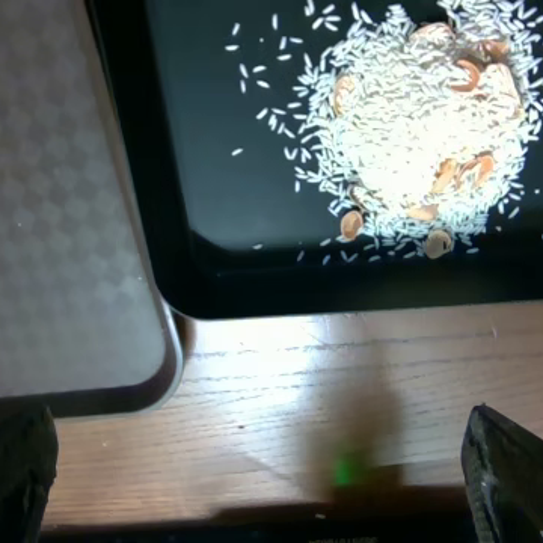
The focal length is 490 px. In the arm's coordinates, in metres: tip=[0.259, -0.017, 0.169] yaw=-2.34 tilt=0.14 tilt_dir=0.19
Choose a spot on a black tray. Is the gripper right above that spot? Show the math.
Black tray: pixel (219, 202)
Spot straight below the gripper: (293, 219)
Gap right in the picture ≈ -0.040 m
Gap up in the picture ≈ 0.008 m
Picture right, in the arm's axes = (cos(yaw), sin(yaw)) = (cos(-2.34), sin(-2.34)) = (-0.696, -0.718)
Picture up, in the arm's axes = (-sin(yaw), cos(yaw)) = (0.718, -0.696)
Move = gap right × picture right + gap up × picture up = -0.040 × (-0.696, -0.718) + 0.008 × (0.718, -0.696) = (0.034, 0.023) m
Target = tip + move = (0.259, -0.017) + (0.034, 0.023) = (0.293, 0.006) m
Length of the move = √(0.034² + 0.023²) = 0.041 m
Lined up (within 0.02 m)? 0.041 ≥ 0.02, so no
